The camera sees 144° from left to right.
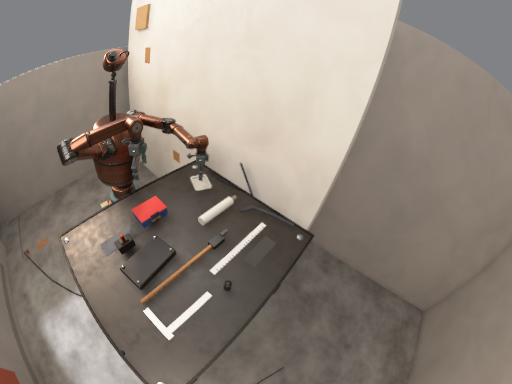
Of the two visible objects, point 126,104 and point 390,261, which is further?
point 126,104

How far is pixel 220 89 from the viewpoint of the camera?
1.289 meters

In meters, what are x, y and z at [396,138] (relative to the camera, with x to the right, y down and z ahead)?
(1.059, -0.403, 1.249)

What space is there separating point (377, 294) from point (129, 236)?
93.49 inches

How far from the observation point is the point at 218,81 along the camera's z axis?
1.265 meters

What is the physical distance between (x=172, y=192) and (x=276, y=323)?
1349 mm

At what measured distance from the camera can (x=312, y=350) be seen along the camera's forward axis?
1.310m

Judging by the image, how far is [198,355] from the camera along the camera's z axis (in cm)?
62.9

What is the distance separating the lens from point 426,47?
783 mm

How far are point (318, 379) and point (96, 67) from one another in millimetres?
4021

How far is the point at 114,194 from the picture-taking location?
4.687 ft

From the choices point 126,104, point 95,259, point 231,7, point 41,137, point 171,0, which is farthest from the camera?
point 126,104

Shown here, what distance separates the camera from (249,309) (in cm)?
83.8

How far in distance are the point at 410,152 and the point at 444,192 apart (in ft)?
1.495

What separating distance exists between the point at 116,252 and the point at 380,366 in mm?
2342

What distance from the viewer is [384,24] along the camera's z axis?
560 mm

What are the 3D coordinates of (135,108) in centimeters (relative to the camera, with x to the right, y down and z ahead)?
(-157.2, -108.9, 218.7)

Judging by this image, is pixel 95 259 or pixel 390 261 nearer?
pixel 95 259

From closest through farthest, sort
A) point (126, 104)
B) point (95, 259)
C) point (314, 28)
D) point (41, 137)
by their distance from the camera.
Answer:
point (314, 28) < point (95, 259) < point (41, 137) < point (126, 104)

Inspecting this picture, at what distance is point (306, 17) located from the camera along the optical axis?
745mm

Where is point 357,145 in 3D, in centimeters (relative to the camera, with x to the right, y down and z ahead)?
(81.8, -37.5, 147.6)

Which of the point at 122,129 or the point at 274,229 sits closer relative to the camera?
the point at 122,129

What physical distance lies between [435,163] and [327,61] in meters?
1.133
